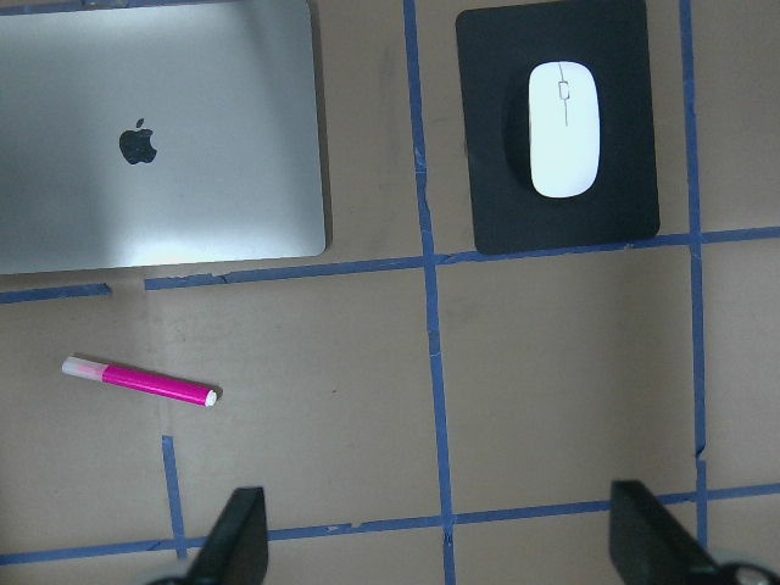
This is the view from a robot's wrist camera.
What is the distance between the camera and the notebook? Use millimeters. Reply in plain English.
About 479 millimetres.
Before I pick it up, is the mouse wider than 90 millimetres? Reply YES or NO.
NO
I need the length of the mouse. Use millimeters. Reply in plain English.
111 millimetres or so.
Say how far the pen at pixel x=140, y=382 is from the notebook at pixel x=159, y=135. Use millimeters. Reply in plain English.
About 212 millimetres.
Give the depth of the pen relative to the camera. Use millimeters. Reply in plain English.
Its depth is about 494 millimetres.
